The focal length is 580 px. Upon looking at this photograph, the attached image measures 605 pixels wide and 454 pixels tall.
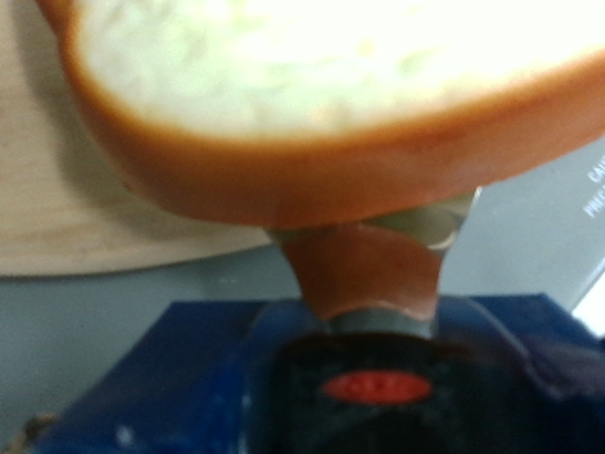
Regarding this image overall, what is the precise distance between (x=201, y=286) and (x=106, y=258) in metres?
0.019

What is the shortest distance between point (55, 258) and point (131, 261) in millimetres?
14

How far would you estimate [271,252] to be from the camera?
0.394ft

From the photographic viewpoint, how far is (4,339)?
0.366ft

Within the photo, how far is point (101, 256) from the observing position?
111mm

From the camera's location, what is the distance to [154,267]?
117mm

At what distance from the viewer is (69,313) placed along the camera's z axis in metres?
0.114

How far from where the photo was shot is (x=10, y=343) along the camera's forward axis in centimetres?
11.1

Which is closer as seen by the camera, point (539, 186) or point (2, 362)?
point (2, 362)

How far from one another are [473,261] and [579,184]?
0.032 m

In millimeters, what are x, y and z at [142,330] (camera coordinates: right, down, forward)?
(-33, 20, 114)

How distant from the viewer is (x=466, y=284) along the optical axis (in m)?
0.123

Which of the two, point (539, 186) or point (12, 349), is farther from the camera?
point (539, 186)

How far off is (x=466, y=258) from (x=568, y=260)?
2.3 centimetres

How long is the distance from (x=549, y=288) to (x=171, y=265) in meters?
0.080

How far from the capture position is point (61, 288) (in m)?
0.115

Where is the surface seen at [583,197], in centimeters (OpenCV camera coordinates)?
(6.1, -0.6, 13.2)

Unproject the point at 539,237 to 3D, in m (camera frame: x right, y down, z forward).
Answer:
(0.050, 0.003, 0.128)

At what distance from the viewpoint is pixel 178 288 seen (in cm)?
11.7

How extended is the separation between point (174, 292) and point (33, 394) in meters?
0.031
